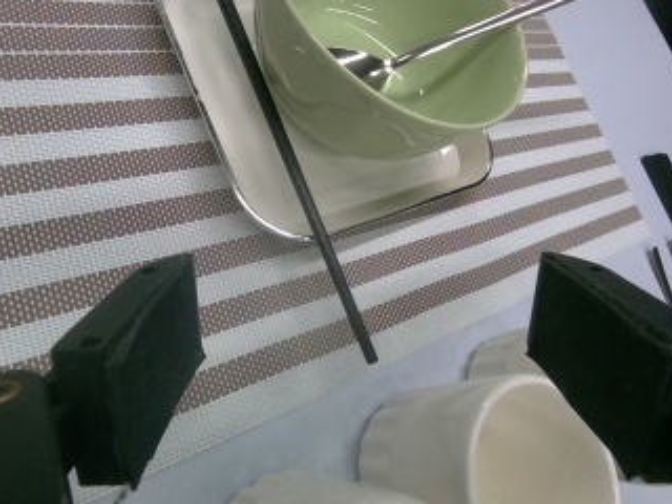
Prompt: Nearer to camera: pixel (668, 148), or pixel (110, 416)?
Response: That would be pixel (110, 416).

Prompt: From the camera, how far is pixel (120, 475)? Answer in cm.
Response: 6.5cm or so.

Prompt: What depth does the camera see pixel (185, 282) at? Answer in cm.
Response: It's roughly 8.8cm from the lens.

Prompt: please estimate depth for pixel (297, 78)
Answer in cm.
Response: I'd estimate 17.0cm.

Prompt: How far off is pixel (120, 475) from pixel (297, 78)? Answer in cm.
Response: That's roughly 14.4cm.

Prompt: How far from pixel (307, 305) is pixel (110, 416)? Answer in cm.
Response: Roughly 13.1cm in a straight line.

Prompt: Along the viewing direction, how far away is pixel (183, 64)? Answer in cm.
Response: 18.0cm or so.

